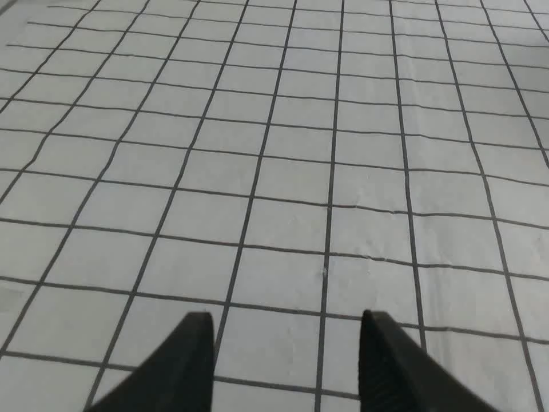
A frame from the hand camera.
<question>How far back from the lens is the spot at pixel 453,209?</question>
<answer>The camera is 33 centimeters from the spot at pixel 453,209.</answer>
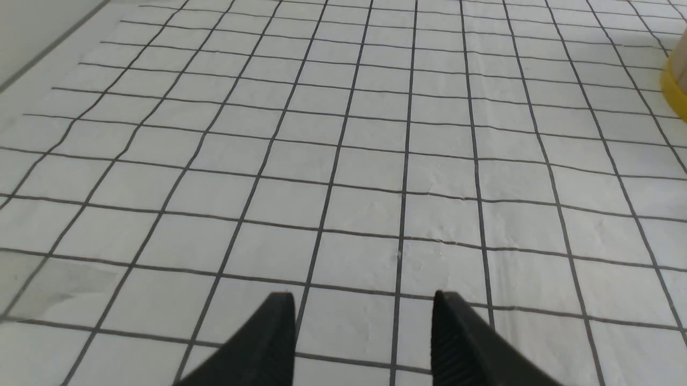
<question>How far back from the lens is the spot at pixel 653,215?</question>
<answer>The camera is 31 centimeters from the spot at pixel 653,215.</answer>
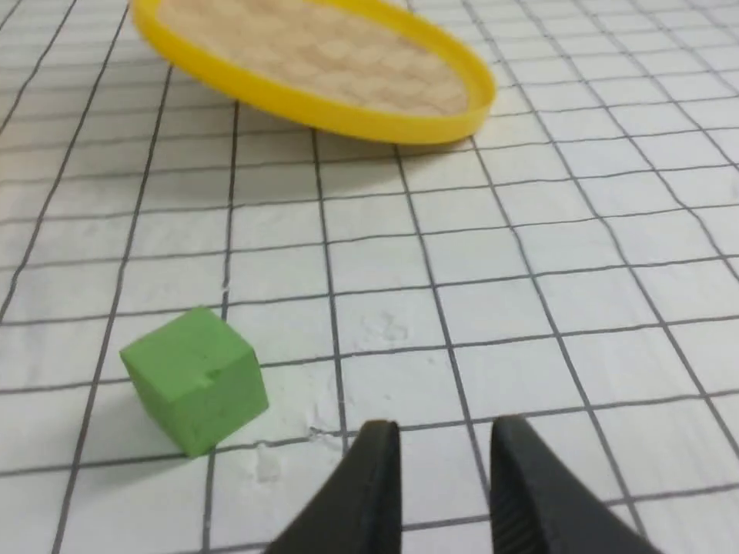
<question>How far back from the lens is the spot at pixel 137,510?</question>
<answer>The camera is 24 centimeters from the spot at pixel 137,510.</answer>
